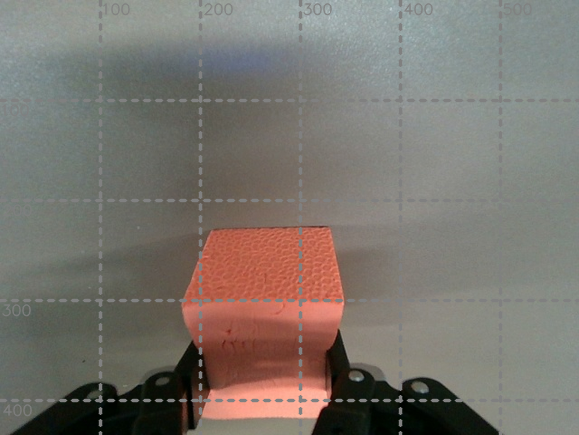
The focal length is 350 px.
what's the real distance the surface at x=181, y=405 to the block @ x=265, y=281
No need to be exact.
5 centimetres
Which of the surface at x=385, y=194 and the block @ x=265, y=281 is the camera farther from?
the surface at x=385, y=194
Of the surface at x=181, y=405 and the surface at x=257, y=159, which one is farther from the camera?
the surface at x=257, y=159
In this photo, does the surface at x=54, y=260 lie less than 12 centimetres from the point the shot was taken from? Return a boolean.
false
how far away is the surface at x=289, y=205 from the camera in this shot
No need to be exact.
18 centimetres
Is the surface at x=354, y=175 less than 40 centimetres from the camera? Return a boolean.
true
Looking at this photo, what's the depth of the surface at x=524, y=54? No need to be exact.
15 centimetres
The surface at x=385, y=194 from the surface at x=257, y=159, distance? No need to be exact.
7 centimetres
